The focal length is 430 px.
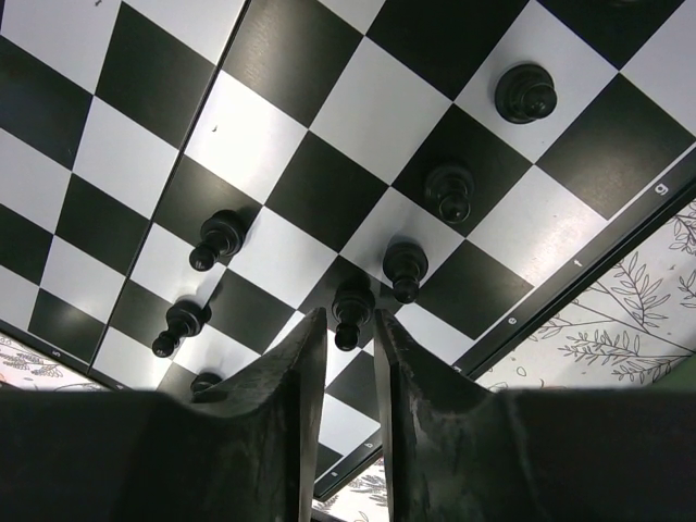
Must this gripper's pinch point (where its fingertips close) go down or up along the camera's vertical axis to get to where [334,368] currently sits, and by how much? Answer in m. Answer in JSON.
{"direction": "down", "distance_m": 0.024}

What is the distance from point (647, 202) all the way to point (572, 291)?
0.037m

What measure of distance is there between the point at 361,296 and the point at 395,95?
6.9cm

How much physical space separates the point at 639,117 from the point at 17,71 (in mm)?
193

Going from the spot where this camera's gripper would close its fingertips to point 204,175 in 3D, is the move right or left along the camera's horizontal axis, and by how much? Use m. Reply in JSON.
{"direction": "left", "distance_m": 0.049}

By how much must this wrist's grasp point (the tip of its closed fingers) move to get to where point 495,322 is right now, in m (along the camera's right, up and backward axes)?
(0.055, -0.002, -0.011)

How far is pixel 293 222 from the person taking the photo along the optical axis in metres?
0.151

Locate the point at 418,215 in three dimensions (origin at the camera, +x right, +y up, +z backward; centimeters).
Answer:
(2.2, 1.7, -14.3)

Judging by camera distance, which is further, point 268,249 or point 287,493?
point 268,249

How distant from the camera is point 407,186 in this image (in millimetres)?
138

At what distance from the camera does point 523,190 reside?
5.28 inches

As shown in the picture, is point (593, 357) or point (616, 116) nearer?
point (616, 116)

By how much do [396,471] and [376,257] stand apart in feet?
0.234

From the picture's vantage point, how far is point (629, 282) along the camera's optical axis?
0.534ft

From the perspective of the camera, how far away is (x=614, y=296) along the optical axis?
166mm

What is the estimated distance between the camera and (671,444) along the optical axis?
31 millimetres

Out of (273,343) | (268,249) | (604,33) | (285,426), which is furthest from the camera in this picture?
(273,343)

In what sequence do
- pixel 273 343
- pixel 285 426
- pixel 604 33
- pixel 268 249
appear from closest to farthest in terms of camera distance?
pixel 285 426, pixel 604 33, pixel 268 249, pixel 273 343

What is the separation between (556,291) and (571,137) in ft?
0.178

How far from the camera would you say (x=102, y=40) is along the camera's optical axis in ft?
0.423

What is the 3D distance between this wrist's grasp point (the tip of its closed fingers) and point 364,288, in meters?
0.016

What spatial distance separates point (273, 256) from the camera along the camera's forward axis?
6.23 inches

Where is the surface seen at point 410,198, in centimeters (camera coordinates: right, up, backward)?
(1.9, 2.2, -14.0)

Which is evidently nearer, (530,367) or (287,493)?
(287,493)

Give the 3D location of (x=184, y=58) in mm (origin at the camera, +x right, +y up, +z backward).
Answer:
(-51, 63, -128)

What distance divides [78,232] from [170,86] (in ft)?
0.242

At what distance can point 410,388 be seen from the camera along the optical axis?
0.269 feet
